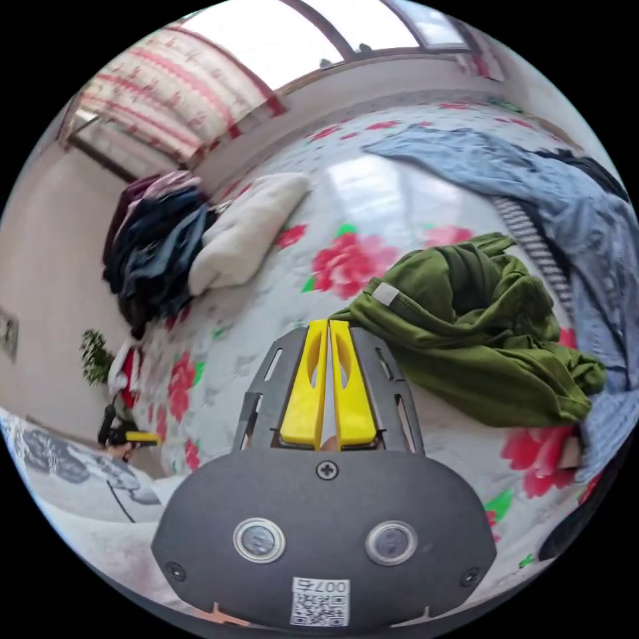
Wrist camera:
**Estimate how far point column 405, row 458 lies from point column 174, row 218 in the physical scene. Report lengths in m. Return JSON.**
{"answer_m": 0.648}

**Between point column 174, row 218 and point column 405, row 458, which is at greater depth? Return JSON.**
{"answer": "point column 174, row 218"}

